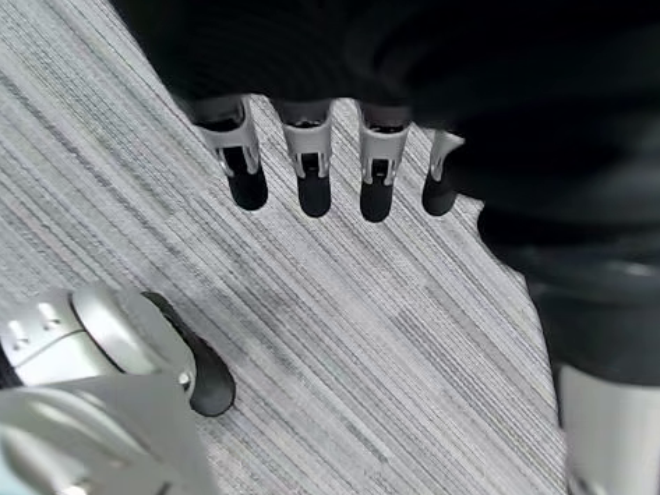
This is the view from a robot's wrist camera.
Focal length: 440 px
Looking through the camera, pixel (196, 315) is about 57 centimeters away.
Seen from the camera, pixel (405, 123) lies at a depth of 16 centimeters.
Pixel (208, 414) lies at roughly 56 centimeters from the camera.
